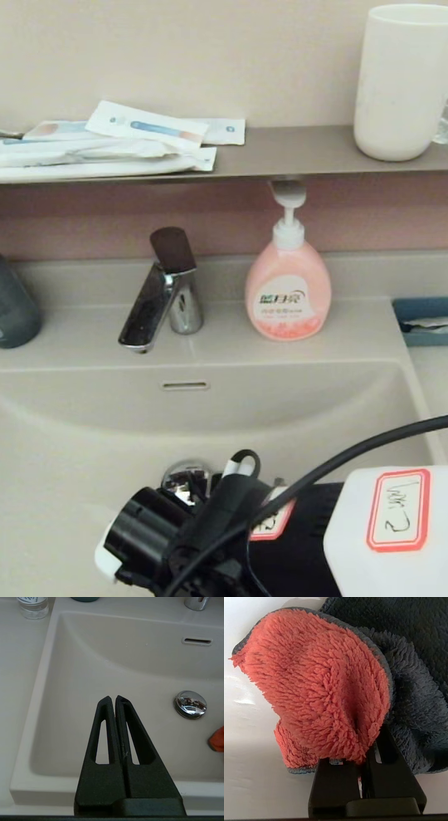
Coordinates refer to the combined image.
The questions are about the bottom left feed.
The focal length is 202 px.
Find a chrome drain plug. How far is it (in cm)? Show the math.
Position in the image: (190, 704)
Edges: (175, 695), (204, 713)
Span in the image = √((204 - 175)² + (713 - 695)²) = 34 px
Real span ≈ 7.0 cm
Depth = focal length · real span / span in the image = 202 · 7.0 / 34 = 41.6 cm
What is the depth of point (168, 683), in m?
0.479
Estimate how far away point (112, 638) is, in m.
0.426
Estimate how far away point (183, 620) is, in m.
0.411
